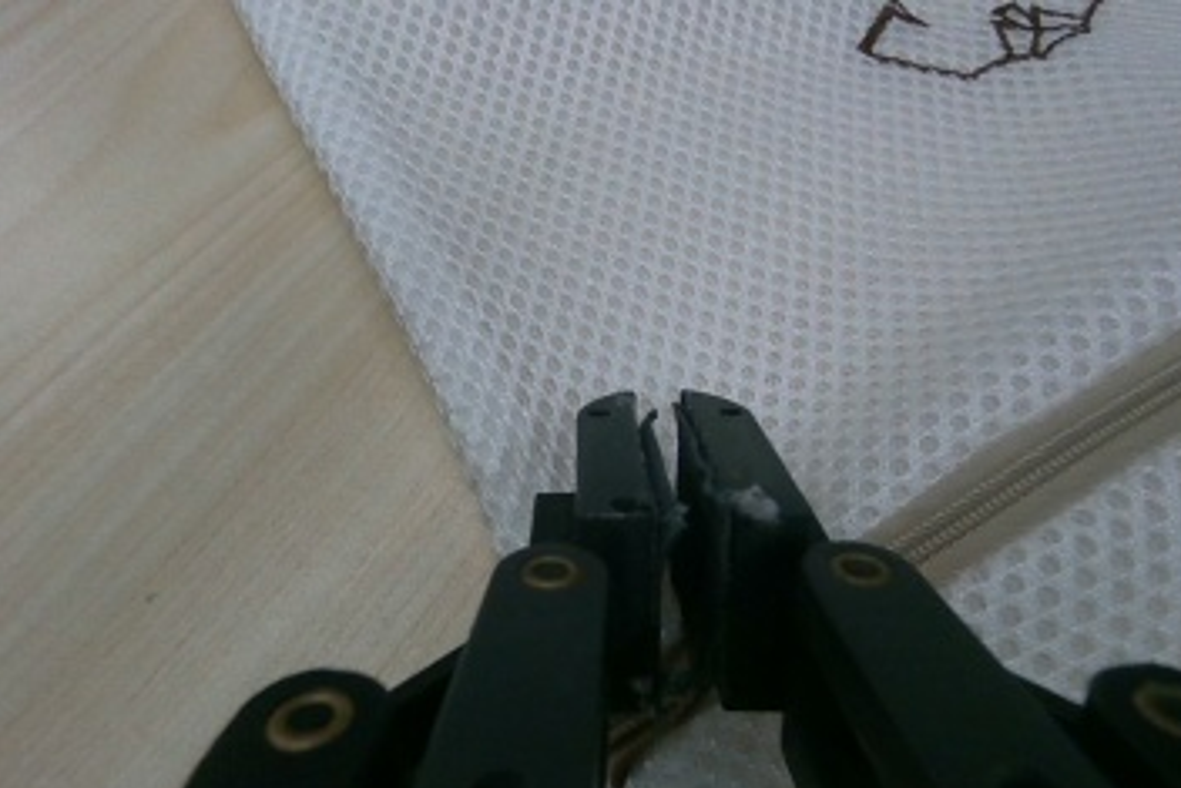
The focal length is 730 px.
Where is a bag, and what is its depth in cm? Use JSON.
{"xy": [897, 216], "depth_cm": 13.3}
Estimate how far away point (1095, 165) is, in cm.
13.7
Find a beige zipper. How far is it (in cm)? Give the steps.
Position in the image: (1098, 437)
Edge pixels: (1086, 389), (1128, 458)
Size in the image = sqrt((1128 - 1086)^2 + (458 - 389)^2) = 81 px
Physical size ≈ 1.0 cm
Distance from the camera = focal length * physical size / size in the image = 730 * 1.0 / 81 = 9.0 cm
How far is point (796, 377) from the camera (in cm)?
10.9
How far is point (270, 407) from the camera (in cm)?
11.7
